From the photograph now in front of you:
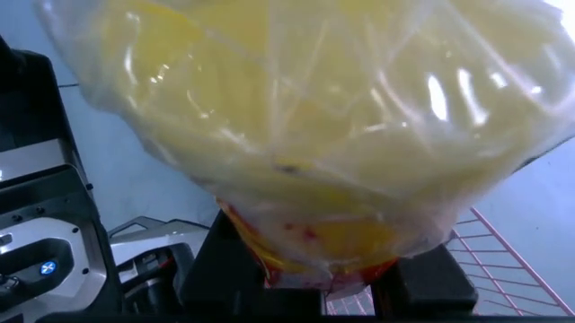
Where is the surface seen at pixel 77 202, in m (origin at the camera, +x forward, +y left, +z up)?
(0.395, 0.284, -0.057)

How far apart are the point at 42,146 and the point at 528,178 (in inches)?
59.06

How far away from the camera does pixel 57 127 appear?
0.418 meters

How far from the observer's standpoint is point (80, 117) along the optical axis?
1.277 m

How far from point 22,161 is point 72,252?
0.462 feet

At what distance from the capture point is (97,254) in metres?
0.374

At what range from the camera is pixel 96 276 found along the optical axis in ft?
1.189

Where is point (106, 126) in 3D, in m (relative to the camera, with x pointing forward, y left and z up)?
(1.246, 0.771, 0.143)

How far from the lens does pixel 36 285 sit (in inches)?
13.74

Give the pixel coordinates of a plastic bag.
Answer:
[305,135]

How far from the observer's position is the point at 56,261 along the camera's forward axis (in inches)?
14.31

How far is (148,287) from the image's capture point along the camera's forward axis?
2.626 feet

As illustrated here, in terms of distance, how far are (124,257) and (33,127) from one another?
1.718ft

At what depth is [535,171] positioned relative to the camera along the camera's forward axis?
116.0cm

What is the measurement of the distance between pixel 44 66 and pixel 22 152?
13.1 centimetres
